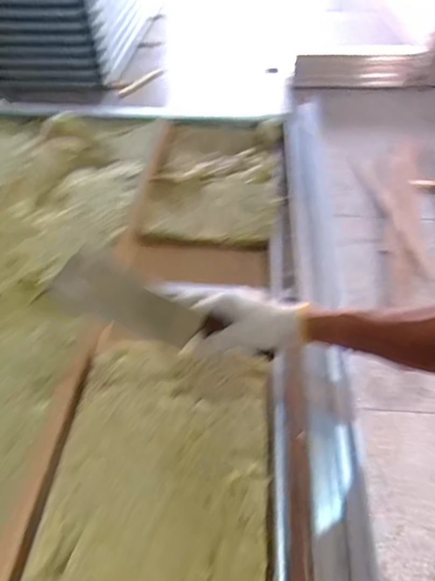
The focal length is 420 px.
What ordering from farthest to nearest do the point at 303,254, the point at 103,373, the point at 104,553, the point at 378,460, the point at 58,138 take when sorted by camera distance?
the point at 303,254, the point at 378,460, the point at 58,138, the point at 103,373, the point at 104,553

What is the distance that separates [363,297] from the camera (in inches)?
85.09

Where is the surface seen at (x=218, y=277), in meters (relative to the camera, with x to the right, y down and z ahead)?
(0.002, -0.027, 0.852)

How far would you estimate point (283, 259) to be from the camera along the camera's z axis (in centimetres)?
81.1

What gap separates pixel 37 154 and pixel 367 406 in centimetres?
144.6

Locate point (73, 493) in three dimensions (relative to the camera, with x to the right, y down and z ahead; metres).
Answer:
(-0.177, 0.249, 0.511)

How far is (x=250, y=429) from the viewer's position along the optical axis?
558 mm

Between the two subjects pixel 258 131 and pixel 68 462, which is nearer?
pixel 68 462

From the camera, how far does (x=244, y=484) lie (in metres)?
0.521

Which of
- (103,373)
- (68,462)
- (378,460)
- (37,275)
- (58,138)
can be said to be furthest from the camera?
(378,460)

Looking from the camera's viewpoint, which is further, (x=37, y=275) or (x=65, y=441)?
(x=37, y=275)

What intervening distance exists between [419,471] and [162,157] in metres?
1.381

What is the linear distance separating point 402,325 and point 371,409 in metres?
1.340

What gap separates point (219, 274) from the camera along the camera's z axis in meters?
0.850

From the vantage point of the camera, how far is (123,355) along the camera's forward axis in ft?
2.105

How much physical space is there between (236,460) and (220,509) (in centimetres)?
6.0

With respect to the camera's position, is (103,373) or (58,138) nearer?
(103,373)

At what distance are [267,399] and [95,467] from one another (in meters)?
0.247

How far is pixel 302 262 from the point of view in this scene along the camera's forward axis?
215.1cm

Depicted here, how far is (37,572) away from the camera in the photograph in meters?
0.461

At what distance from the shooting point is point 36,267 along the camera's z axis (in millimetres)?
748

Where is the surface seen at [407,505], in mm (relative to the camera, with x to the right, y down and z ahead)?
(648, 735, 1425)

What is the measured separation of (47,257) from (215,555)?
0.549 meters
